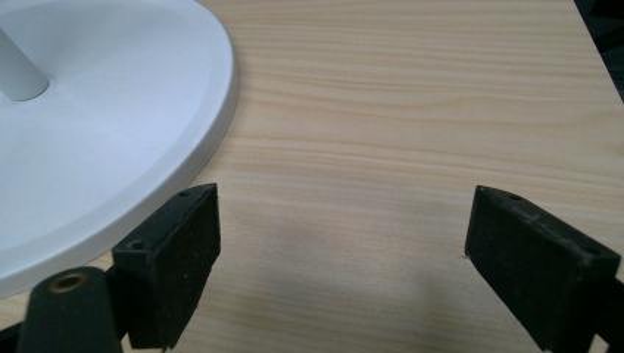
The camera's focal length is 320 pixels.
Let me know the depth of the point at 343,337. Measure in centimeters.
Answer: 11.4 cm
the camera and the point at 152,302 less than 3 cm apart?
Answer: No
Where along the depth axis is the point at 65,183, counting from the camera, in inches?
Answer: 5.2 in
